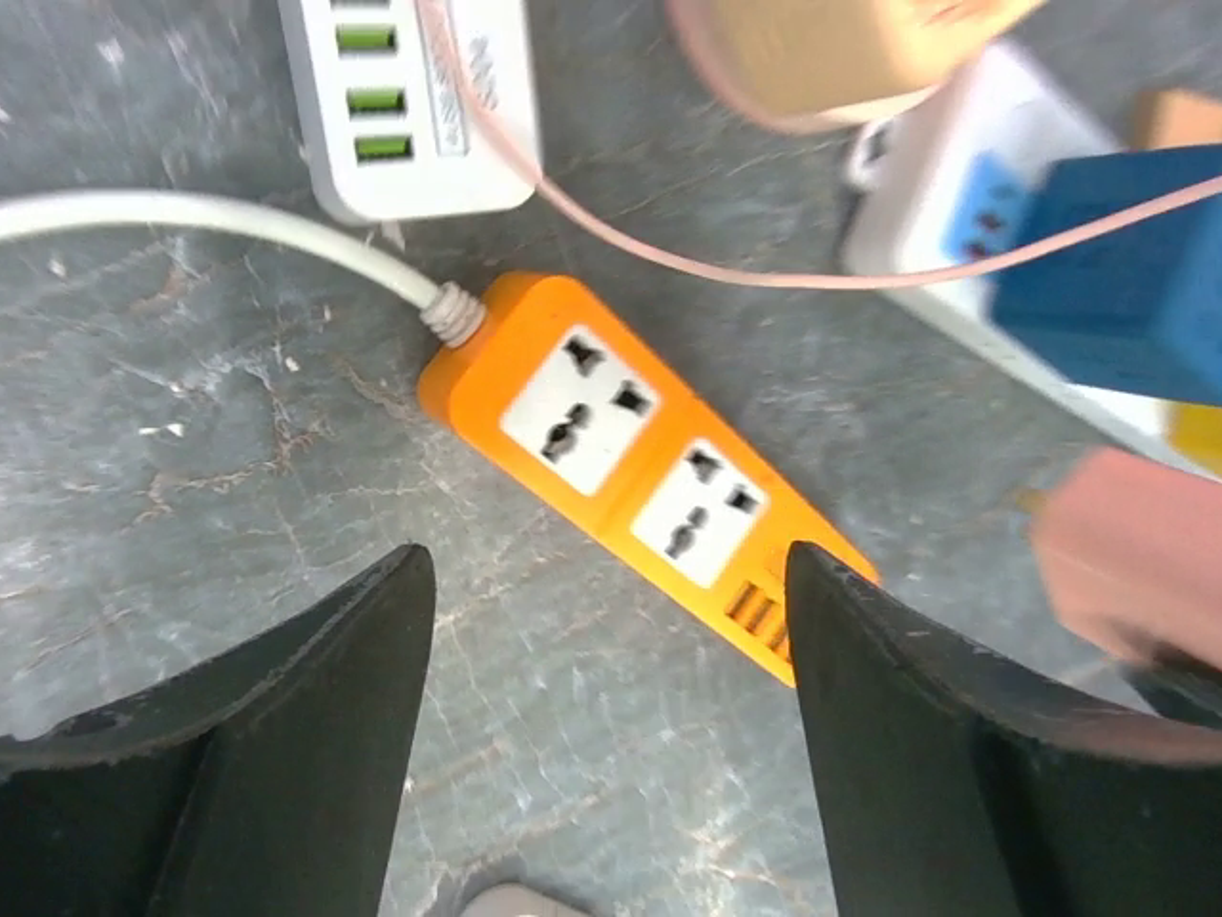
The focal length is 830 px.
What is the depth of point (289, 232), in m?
0.19
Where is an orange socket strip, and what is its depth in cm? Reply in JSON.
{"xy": [554, 390], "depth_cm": 21.0}
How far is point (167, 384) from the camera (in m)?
0.20
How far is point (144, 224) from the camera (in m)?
0.19
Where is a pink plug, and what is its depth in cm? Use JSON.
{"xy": [1190, 568], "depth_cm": 13.5}
